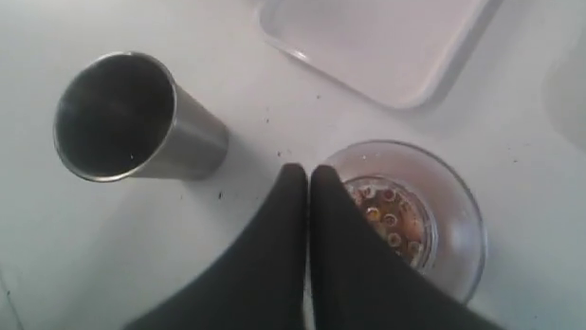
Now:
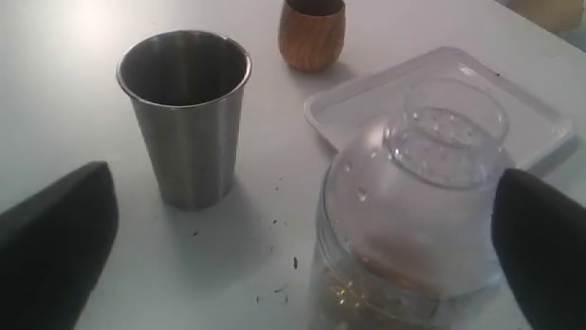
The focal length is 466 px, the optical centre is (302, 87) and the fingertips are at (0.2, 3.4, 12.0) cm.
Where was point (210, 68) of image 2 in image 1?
[138, 85]
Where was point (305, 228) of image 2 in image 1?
[309, 144]
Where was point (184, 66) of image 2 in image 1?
[114, 103]
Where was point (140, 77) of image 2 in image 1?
[92, 148]
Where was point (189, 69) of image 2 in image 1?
[120, 100]
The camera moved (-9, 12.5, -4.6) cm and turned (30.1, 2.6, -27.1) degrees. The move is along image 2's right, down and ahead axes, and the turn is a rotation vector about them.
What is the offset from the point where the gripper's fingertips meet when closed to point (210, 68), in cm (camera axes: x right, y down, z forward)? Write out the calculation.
In image 1: (138, 85)
Lens distortion: small
With the camera's turn undone = (138, 85) rotated by (-30.1, -2.6, 27.1) degrees = (56, 249)
Parallax in y = 249 - 68 = 181 px
Pixels from centre = 249 - 87 = 162 px
Depth = (focal length * move down - pixels from centre * move ahead) / parallax = (466 * 12.5 - 162 * (-4.6)) / 181 = (5825 - (-745.2)) / 181 = 6570.2 / 181 = 36.3 cm
Right of the camera = (x - centre x) * depth / focal length = (210 - 302) * 36.3 / 466 = -7.2 cm
Down from the camera = (y - centre y) * depth / focal length = (68 - 87) * 36.3 / 466 = -1.5 cm
From the fingertips = (right, down, depth) - fingertips = (-7.2, -1.5, 36.3) - (0.2, 3.4, 12.0) = (-7.4, -4.9, 24.3) cm
Between the fingers? no
